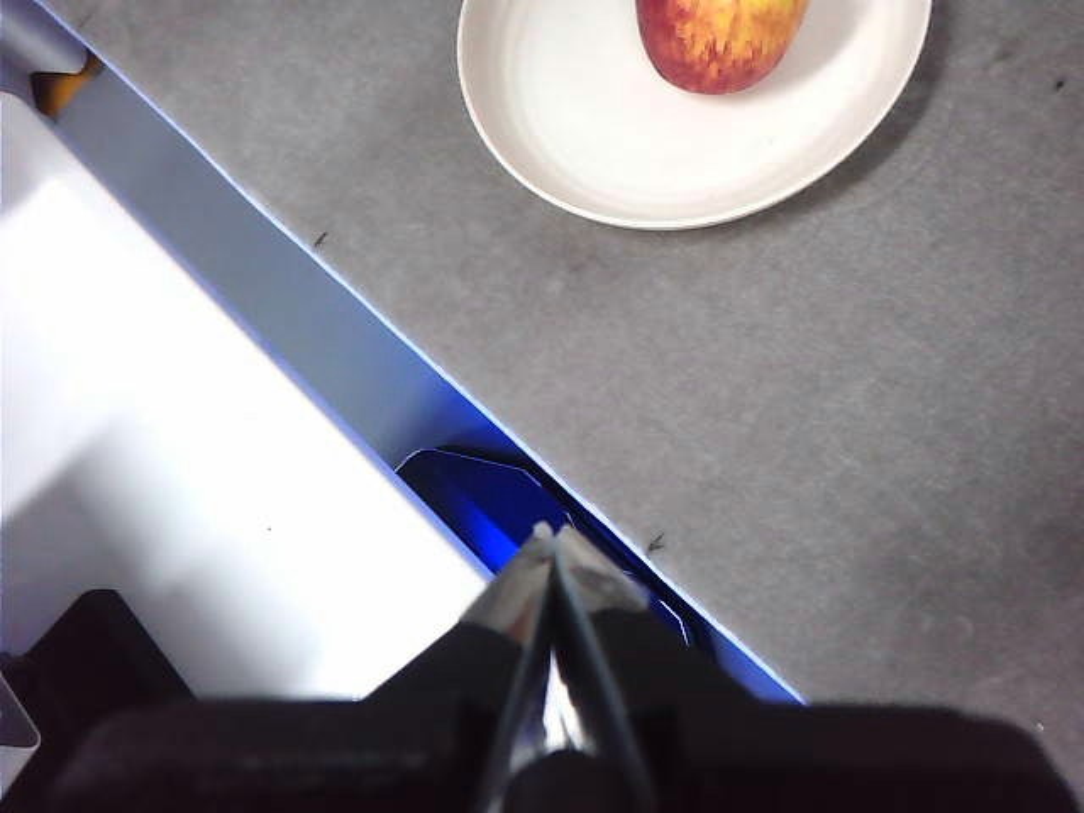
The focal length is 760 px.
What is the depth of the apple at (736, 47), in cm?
30.4
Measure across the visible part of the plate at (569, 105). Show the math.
Actual size ≈ 17.4 cm
Edge pixels: (470, 114), (884, 114)
Size in the image = 884 - 470 = 414 px
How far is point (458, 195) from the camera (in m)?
0.37
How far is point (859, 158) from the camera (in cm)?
32.5
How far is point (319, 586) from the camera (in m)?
0.34
